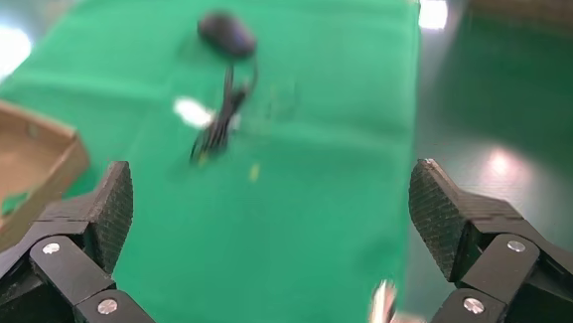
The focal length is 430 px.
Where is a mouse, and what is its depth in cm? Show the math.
Pixel: (221, 30)
Endpoints: (204, 16), (252, 53)
Apparent size = sqrt((252 - 204)^2 + (53 - 16)^2) = 61 px
True size: about 9.5 cm
Depth = focal length * true size / apparent size = 430 * 9.5 / 61 = 67.0 cm
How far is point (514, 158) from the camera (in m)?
1.48
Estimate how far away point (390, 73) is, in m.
0.61
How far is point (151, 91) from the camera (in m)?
0.61
